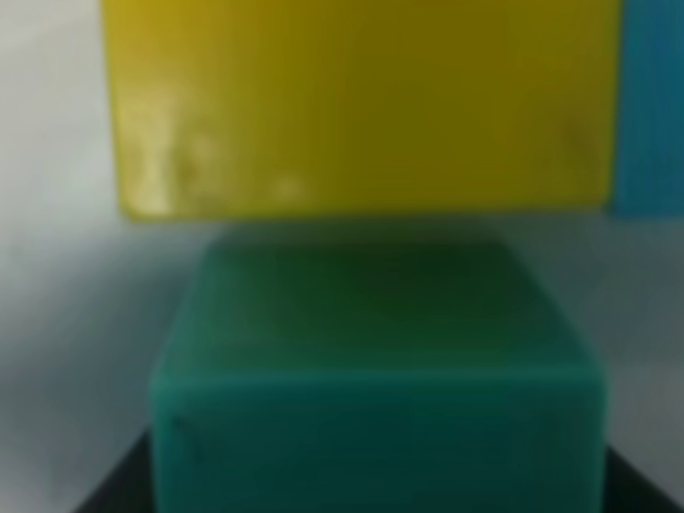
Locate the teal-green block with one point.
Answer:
(377, 457)

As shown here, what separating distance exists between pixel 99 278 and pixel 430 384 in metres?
0.05

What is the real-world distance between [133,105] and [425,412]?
4.2cm

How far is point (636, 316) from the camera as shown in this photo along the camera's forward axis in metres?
0.12

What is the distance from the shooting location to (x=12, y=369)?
0.403ft

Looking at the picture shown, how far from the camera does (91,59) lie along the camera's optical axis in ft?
0.36

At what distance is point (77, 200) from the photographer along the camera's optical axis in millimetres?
116

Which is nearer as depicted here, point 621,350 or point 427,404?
point 427,404

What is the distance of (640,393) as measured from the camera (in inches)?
5.00

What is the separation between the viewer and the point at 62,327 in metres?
0.12

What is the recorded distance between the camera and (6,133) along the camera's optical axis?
113 mm

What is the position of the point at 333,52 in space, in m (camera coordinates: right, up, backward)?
(-0.001, 0.020, -0.086)

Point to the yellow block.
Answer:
(362, 36)

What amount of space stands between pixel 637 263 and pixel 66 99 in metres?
0.08

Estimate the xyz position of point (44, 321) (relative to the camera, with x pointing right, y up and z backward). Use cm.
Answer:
(-4.0, -0.9, -12.1)

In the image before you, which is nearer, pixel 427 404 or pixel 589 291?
pixel 427 404

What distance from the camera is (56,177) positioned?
0.378ft
